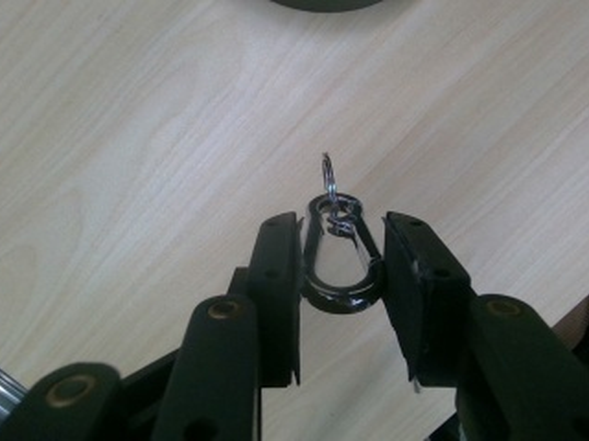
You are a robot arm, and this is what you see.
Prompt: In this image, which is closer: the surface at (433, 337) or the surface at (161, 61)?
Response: The surface at (433, 337).

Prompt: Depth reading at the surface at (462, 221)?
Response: About 22.3 cm.

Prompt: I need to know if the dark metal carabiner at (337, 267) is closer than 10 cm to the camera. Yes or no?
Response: No.

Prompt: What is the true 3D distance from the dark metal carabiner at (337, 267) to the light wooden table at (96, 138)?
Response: About 14.8 cm.

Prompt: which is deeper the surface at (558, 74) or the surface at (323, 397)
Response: The surface at (323, 397).

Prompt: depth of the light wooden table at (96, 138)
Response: About 21.4 cm.

